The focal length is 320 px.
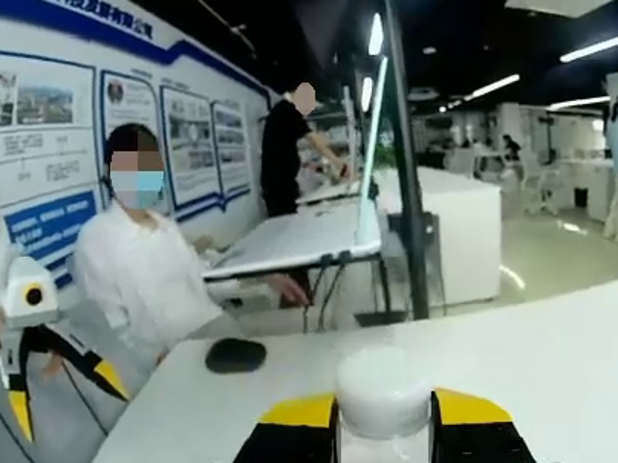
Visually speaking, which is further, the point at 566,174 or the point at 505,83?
the point at 505,83

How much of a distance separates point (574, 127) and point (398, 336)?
15.684ft

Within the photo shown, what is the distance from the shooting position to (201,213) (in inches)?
127.12

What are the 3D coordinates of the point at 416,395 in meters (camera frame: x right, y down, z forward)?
(0.032, 0.051, 0.087)

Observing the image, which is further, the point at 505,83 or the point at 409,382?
the point at 505,83

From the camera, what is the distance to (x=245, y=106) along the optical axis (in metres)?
4.59

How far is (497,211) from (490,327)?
1526 millimetres

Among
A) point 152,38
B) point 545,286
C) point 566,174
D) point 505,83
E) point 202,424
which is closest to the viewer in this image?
point 202,424

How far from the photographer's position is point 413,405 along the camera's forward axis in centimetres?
8.7

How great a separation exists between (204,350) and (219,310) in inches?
16.64

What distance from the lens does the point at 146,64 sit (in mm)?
2304

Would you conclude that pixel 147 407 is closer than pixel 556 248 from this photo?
Yes

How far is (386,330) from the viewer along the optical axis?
476mm

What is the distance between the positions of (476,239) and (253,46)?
4.25m

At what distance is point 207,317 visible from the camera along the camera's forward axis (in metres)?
0.86

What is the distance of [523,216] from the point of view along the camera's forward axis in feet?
12.00

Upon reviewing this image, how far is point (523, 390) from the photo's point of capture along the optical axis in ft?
0.90

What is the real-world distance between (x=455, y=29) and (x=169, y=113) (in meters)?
3.60

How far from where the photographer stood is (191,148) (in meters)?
3.16

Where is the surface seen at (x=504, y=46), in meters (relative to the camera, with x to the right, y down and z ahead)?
(2.677, -2.819, 3.553)

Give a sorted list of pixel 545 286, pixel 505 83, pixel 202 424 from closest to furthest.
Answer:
pixel 202 424
pixel 545 286
pixel 505 83

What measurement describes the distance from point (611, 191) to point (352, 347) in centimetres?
386.3

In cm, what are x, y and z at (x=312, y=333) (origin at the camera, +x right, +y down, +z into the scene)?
(0.3, 16.5, 50.9)
